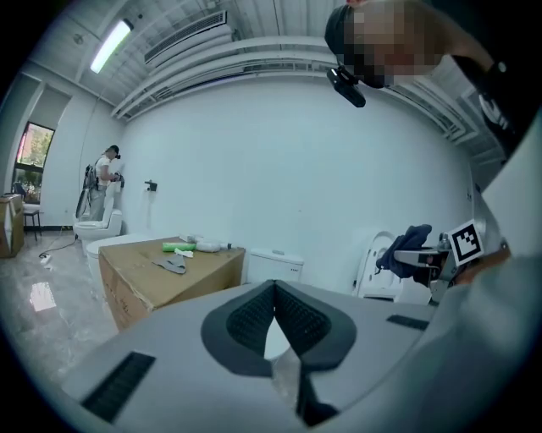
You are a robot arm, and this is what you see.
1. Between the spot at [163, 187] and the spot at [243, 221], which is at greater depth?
spot at [163, 187]
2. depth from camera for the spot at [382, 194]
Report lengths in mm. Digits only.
864
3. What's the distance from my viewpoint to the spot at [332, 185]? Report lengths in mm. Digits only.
934
